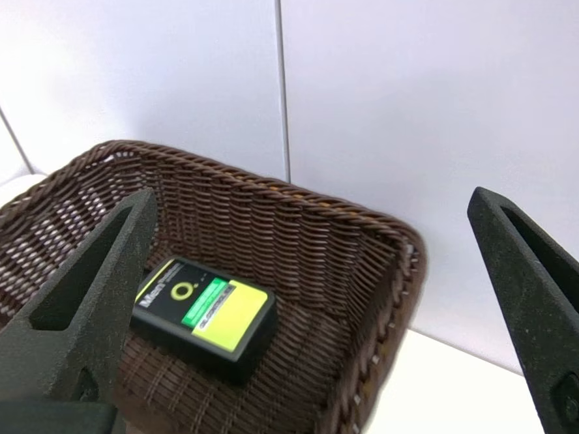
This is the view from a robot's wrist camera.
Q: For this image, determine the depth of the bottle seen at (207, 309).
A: 300 millimeters.
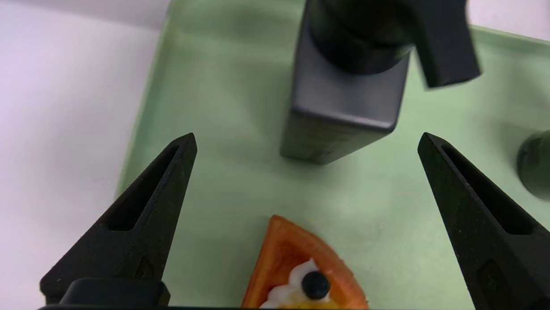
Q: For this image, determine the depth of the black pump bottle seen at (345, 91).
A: 87 millimeters.
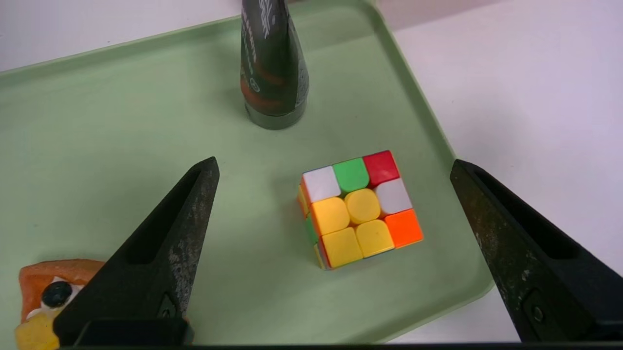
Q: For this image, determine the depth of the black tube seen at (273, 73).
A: 161 millimeters.
